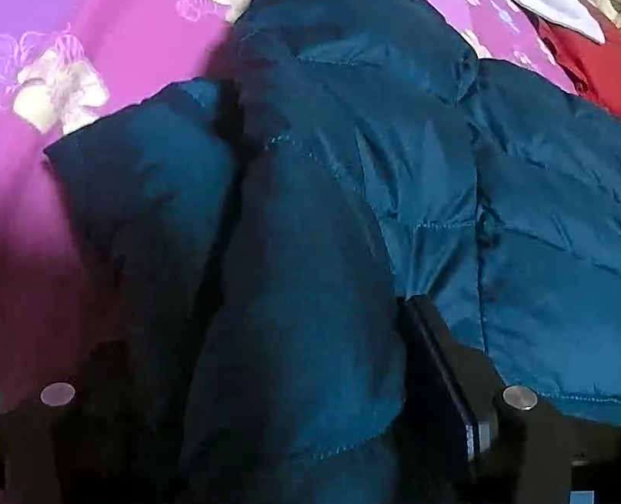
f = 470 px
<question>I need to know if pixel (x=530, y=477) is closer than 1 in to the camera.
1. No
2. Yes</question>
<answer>1.</answer>
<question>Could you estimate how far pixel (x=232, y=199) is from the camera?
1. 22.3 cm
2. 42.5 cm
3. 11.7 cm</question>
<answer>3.</answer>
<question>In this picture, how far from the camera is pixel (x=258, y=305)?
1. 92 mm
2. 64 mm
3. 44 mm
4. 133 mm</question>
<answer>1.</answer>
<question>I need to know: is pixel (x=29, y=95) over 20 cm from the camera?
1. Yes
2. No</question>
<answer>2.</answer>
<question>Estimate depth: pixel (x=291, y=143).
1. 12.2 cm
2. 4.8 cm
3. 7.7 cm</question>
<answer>1.</answer>
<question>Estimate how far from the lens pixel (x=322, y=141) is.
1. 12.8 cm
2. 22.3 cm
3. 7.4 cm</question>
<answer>1.</answer>
